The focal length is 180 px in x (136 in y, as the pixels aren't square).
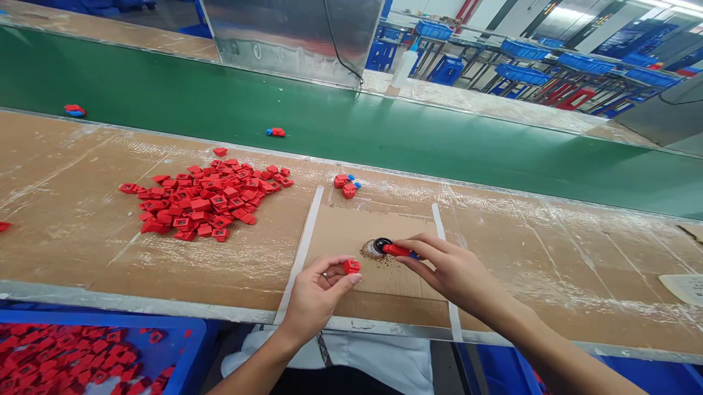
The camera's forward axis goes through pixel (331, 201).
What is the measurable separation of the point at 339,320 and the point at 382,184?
355 mm

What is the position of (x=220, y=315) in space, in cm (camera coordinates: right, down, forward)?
(-15.1, 20.6, 23.8)

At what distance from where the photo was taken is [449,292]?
0.198m

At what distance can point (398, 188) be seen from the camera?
432mm

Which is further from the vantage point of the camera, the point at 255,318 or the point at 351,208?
the point at 351,208

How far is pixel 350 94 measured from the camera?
81.2 centimetres

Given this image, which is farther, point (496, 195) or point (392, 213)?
point (496, 195)

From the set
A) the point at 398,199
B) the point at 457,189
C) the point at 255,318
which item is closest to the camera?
the point at 255,318

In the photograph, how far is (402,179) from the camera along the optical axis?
456 millimetres

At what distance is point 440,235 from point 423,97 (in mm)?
926

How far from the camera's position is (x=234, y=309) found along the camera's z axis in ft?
0.801

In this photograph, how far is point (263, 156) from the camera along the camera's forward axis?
1.415 ft

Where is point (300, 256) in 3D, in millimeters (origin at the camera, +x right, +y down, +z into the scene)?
(-52, 123, 297)

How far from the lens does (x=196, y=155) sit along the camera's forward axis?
40.7 centimetres

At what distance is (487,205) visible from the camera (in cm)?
44.8

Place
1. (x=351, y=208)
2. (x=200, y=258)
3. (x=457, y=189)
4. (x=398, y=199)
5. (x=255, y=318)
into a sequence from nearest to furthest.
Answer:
(x=255, y=318) < (x=200, y=258) < (x=351, y=208) < (x=398, y=199) < (x=457, y=189)

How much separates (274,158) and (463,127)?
79.0cm

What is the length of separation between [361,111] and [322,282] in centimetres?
77.4

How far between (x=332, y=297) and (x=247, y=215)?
0.711 feet

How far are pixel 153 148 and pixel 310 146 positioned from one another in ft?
1.186

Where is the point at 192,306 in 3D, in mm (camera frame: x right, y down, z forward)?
(-191, 193, 241)

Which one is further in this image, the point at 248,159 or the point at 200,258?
the point at 248,159

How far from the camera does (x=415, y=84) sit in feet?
3.132
